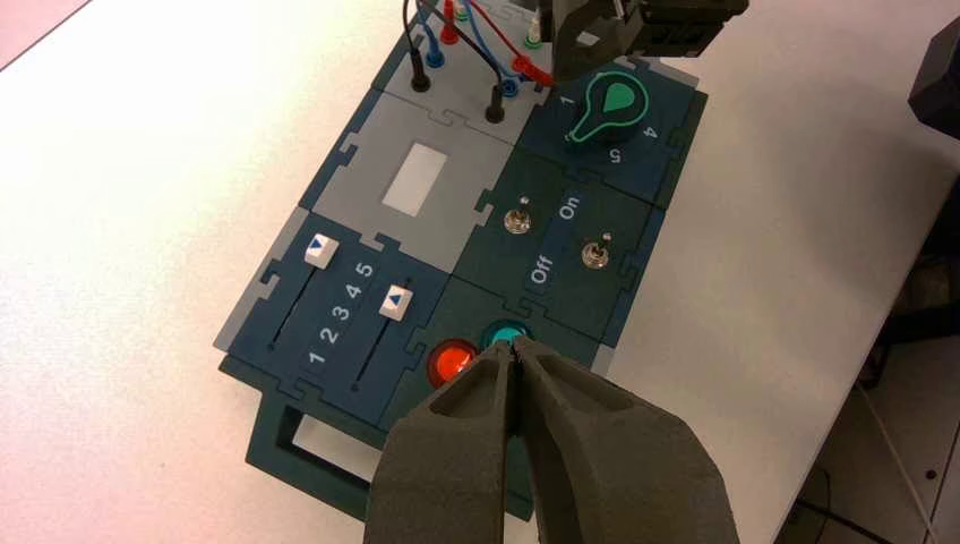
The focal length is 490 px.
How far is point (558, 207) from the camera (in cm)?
31.9
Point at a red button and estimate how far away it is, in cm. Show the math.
Pixel: (454, 351)
Endpoints: (428, 374), (469, 343)
Size in pixels = sqrt((469 - 428)^2 + (374 - 343)^2) = 51 px
Real size ≈ 2.9 cm
Depth = focal length * real size / size in pixels = 490 * 2.9 / 51 = 27.9 cm
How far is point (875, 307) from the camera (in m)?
0.40
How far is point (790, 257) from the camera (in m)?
0.41
